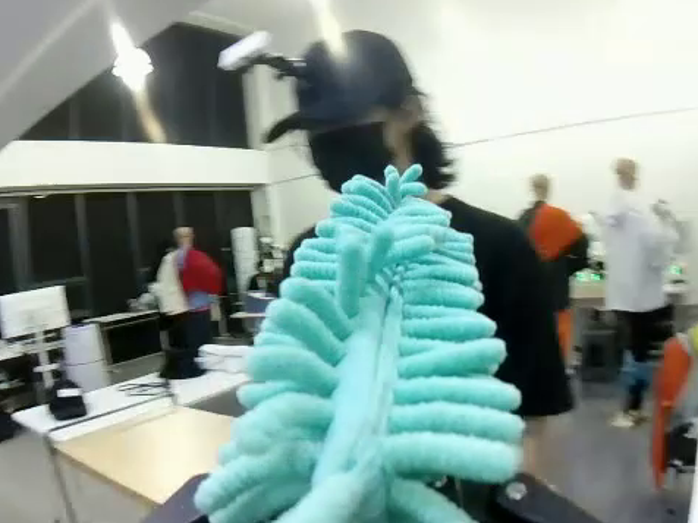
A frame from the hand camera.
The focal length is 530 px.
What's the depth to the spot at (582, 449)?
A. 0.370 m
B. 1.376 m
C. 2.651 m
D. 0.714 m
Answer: C. 2.651 m
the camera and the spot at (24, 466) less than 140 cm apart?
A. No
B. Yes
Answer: A. No
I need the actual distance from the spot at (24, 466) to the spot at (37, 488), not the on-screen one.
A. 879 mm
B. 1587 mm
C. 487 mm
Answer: C. 487 mm
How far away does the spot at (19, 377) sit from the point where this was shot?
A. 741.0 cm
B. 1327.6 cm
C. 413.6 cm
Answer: C. 413.6 cm
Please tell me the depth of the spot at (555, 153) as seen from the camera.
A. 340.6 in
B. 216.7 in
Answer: B. 216.7 in
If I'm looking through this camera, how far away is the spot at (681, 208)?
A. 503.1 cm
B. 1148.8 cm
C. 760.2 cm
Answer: A. 503.1 cm
